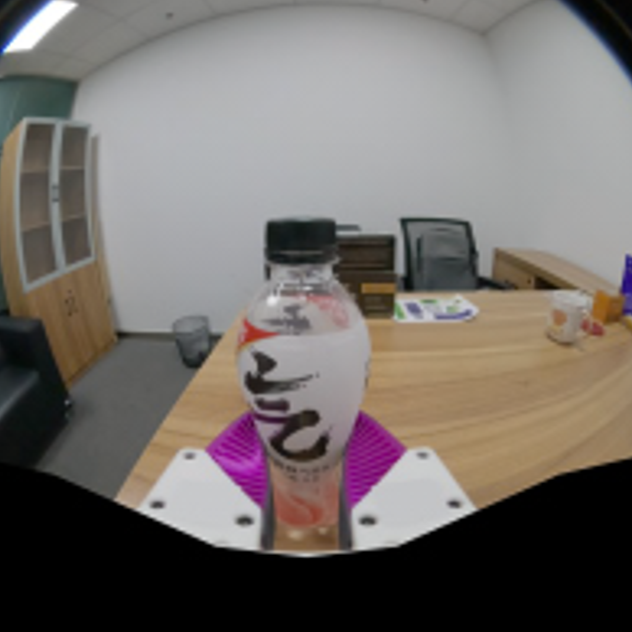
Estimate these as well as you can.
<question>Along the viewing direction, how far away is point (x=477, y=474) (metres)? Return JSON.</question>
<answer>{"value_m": 0.213}</answer>
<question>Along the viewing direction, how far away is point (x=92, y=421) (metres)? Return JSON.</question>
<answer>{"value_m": 1.092}</answer>
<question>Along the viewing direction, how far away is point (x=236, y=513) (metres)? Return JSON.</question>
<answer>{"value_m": 0.066}</answer>
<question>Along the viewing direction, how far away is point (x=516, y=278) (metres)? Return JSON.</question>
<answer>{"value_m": 1.175}</answer>
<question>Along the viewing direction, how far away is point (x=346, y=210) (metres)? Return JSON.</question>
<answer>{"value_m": 1.643}</answer>
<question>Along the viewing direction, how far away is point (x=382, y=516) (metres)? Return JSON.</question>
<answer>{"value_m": 0.066}</answer>
